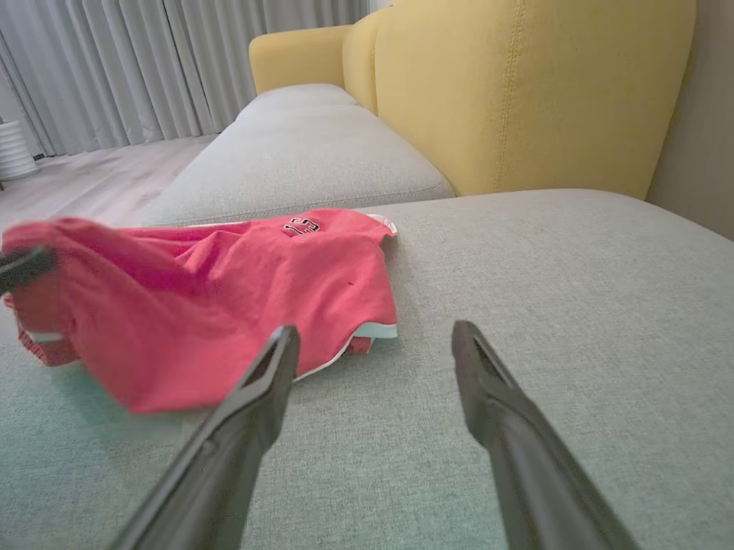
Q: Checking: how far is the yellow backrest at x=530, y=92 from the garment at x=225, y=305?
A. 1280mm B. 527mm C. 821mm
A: B. 527mm
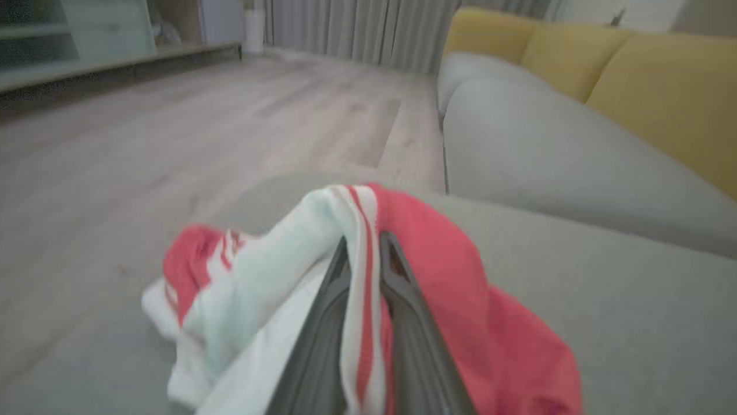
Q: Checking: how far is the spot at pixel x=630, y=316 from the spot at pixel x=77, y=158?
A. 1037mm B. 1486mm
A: B. 1486mm
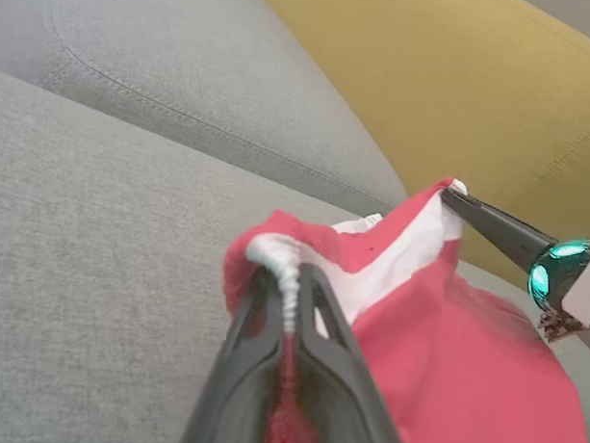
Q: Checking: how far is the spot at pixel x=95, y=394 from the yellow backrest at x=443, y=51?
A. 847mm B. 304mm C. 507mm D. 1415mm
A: A. 847mm
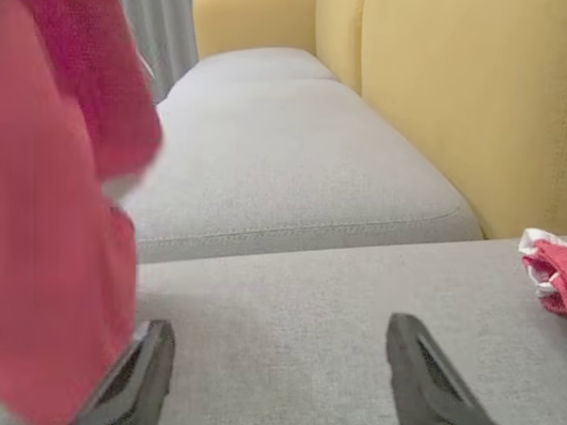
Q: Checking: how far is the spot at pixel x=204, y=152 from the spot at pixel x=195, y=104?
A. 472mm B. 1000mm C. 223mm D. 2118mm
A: A. 472mm
